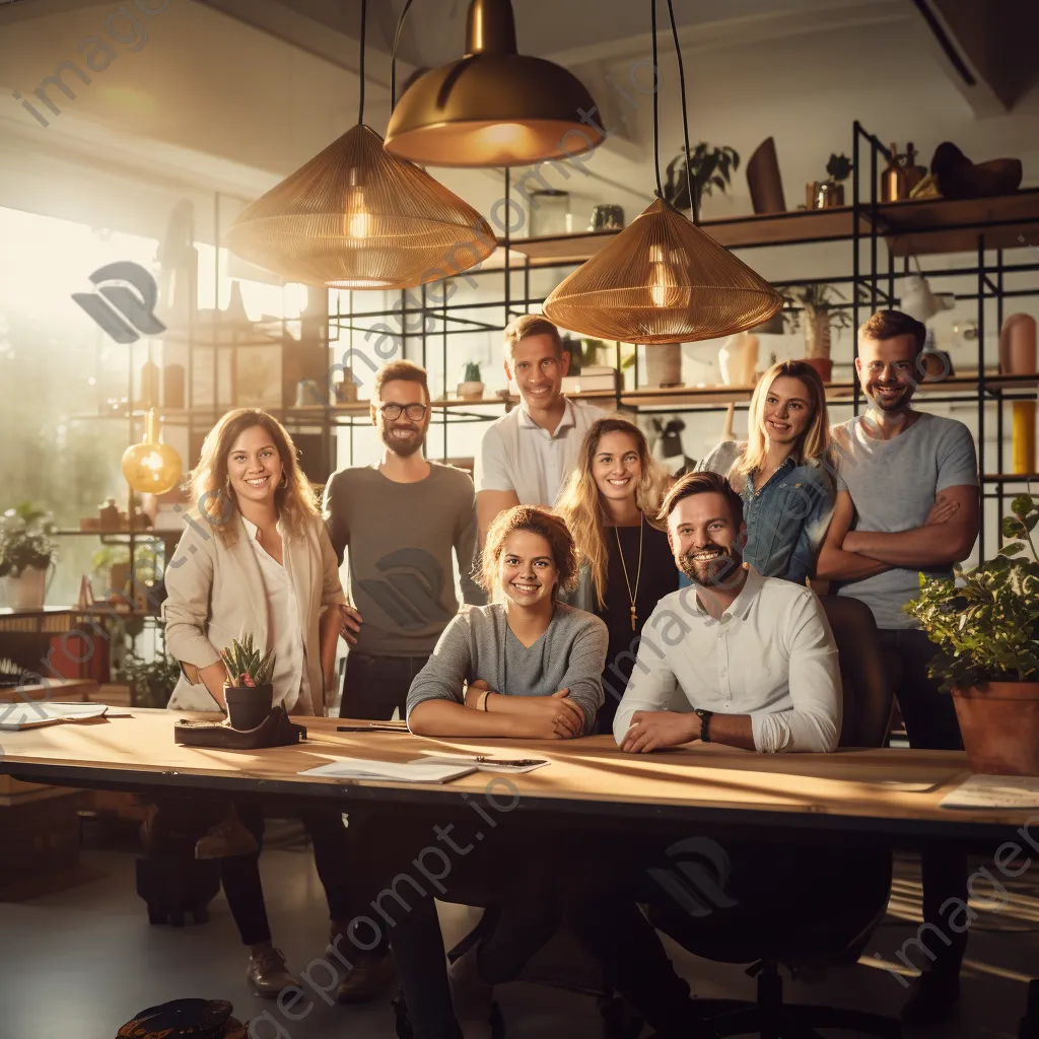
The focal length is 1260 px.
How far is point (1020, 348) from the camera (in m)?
5.273
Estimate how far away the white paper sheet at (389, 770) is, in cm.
227.3
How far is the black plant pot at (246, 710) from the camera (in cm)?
265.0
